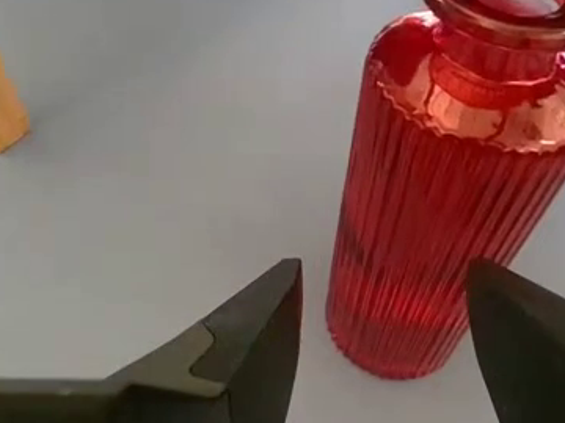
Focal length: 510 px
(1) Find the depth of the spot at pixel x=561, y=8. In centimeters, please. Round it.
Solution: 9cm
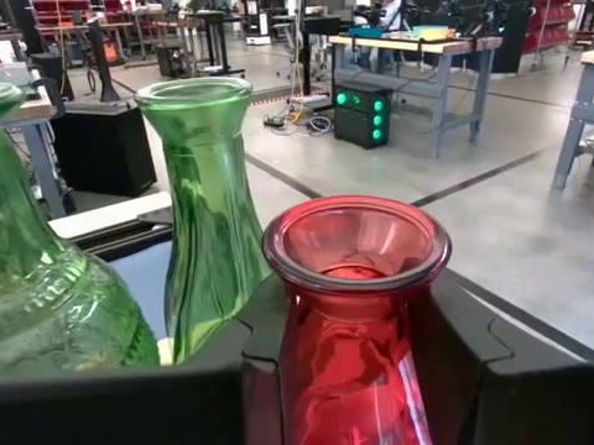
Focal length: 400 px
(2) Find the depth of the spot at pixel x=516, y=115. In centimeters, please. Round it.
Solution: 394cm
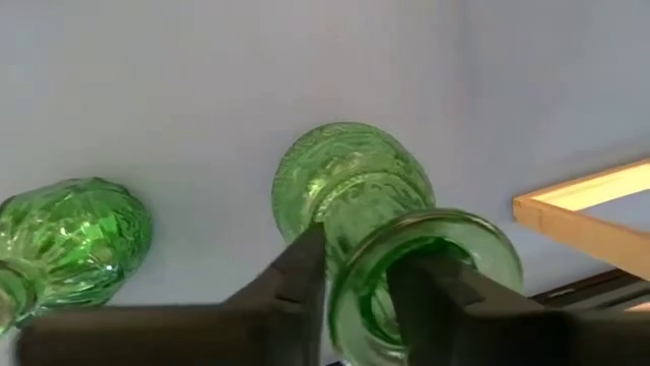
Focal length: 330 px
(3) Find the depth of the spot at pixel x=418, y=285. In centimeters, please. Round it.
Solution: 8cm
